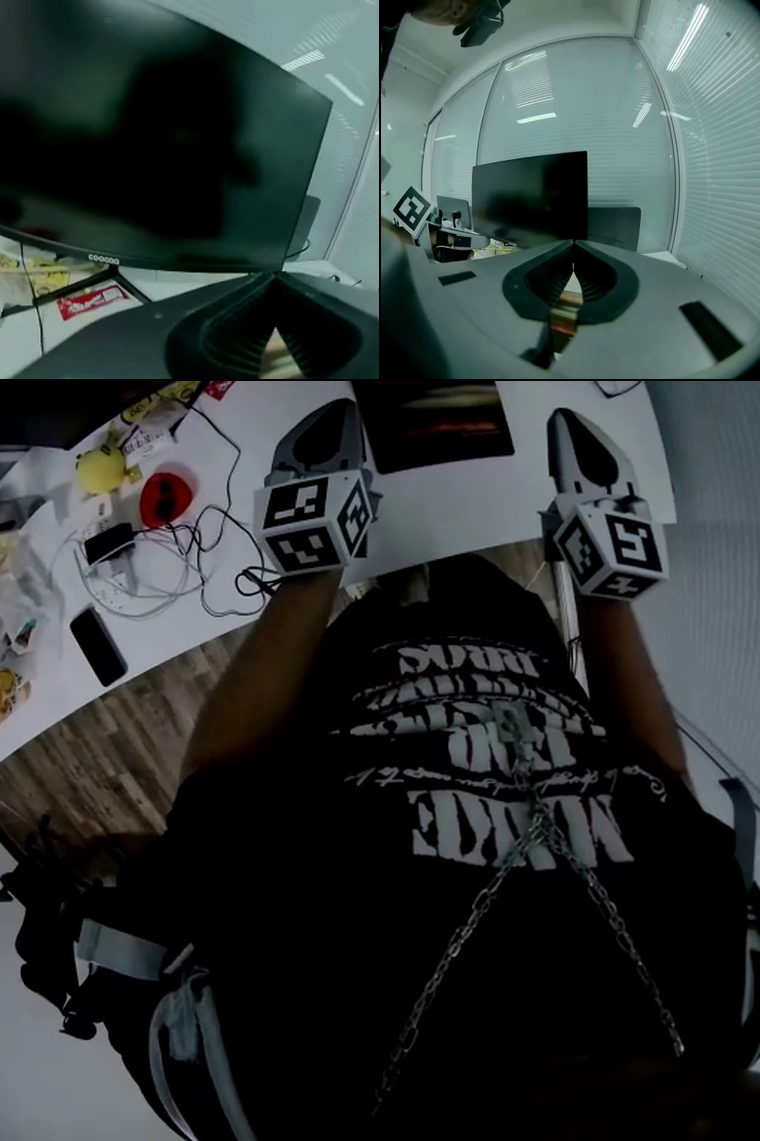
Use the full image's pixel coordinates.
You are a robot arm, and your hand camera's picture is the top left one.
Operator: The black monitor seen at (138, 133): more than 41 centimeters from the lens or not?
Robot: No
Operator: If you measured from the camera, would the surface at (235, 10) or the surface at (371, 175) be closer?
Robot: The surface at (235, 10)
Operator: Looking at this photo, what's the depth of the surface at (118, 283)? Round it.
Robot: ~37 centimeters
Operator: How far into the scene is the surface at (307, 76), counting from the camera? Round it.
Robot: ~42 centimeters
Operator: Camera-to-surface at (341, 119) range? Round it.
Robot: ~48 centimeters
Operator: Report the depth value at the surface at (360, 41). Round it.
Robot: ~39 centimeters
